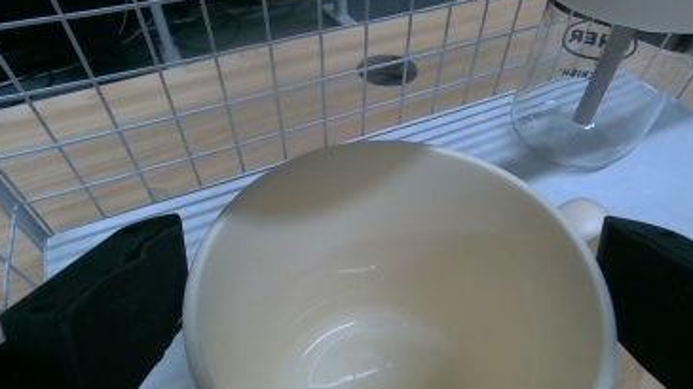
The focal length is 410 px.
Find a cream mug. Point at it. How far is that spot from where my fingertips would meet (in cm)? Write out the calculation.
Where the fingertips would meet: at (380, 232), depth ≈ 11.4 cm
Cream mug: at (390, 291), depth ≈ 11.6 cm
Ahead = object depth − fingertip depth = 11.6 − 11.4 = 0.2 cm
Right of the fingertips ≈ 0.3 cm
Down from the fingertips ≈ 1.7 cm
Distance = √(ahead² + right² + down²) = √(0.2² + 0.3² + 1.7²) = 1.7 cm
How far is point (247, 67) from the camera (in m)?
0.335
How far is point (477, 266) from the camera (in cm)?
11.4
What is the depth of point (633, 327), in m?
0.077
